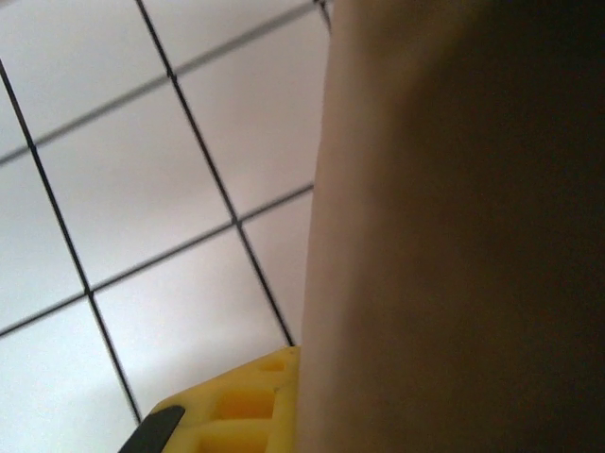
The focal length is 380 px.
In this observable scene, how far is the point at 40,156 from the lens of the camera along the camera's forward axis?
0.233 m

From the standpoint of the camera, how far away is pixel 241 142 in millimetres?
222

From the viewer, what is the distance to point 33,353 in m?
0.224

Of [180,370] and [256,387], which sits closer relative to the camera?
[256,387]

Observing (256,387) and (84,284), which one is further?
(84,284)

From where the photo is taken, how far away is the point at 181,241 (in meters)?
0.221

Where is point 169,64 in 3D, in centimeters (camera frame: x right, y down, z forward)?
(-8.1, -10.1, 22.9)

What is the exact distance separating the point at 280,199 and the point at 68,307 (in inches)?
5.68

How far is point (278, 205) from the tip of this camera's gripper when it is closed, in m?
0.133

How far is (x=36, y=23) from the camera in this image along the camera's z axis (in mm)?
239

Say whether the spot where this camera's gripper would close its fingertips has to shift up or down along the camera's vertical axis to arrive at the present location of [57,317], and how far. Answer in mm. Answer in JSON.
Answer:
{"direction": "down", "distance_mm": 20}

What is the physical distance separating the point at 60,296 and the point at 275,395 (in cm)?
21.1

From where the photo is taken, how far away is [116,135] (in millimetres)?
229

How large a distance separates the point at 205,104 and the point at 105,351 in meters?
0.160

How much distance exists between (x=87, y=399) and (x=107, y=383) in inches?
0.61

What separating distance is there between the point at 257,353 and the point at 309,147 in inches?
4.80

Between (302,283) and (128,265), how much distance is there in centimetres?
10.5

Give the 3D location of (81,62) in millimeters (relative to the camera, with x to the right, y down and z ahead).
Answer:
(-139, -105, 235)

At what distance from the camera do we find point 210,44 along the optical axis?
22.8 cm

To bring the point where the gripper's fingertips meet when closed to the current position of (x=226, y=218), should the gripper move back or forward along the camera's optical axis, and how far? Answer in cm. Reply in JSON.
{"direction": "forward", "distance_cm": 12.6}

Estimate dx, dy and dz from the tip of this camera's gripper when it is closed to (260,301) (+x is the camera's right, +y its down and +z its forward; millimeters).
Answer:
(-24, 8, 120)

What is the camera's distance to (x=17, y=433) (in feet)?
0.727

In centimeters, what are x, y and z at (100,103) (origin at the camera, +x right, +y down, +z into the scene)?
(-12.5, -7.8, 23.2)

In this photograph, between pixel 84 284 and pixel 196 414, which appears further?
pixel 84 284

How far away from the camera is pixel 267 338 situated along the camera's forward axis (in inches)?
8.36
